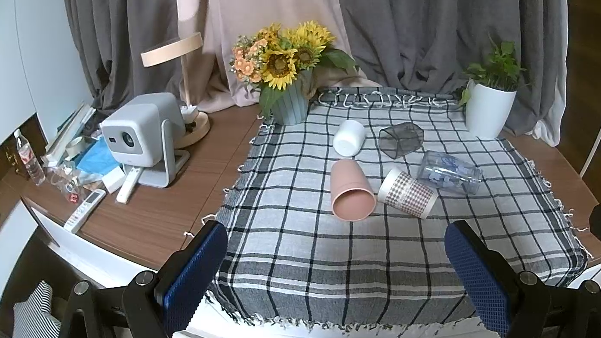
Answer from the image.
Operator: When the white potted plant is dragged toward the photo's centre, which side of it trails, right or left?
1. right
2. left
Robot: 1. right
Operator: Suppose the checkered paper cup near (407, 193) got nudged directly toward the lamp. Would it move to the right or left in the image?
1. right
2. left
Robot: 2. left
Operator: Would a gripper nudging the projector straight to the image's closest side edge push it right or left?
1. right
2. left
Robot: 2. left
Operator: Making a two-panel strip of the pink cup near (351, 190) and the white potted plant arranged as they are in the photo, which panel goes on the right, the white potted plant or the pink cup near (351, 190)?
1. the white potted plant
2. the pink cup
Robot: 1. the white potted plant
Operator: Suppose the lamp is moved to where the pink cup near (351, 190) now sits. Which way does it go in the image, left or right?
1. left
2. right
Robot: 2. right
